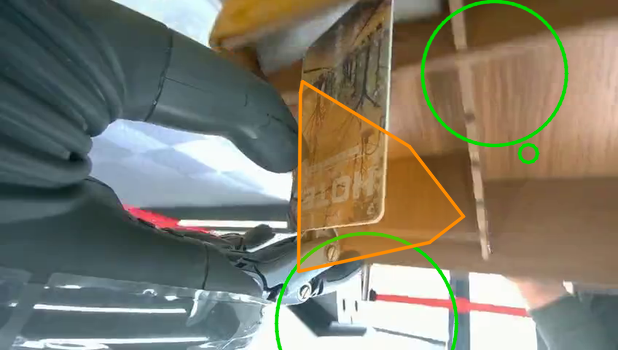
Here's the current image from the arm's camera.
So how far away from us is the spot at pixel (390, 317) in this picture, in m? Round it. Estimated at 3.0 m.
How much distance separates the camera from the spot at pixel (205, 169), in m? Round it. 2.6 m, roughly.
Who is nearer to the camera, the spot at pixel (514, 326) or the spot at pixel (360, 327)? The spot at pixel (360, 327) is nearer the lens.
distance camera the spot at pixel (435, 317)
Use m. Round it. It's roughly 2.9 m from the lens.
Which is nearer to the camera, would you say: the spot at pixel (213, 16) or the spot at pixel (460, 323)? The spot at pixel (213, 16).
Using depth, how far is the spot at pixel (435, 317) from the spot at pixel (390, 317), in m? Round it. They're about 0.4 m apart.
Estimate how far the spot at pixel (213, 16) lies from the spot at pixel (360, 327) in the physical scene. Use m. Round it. Straight line: 1.3 m.
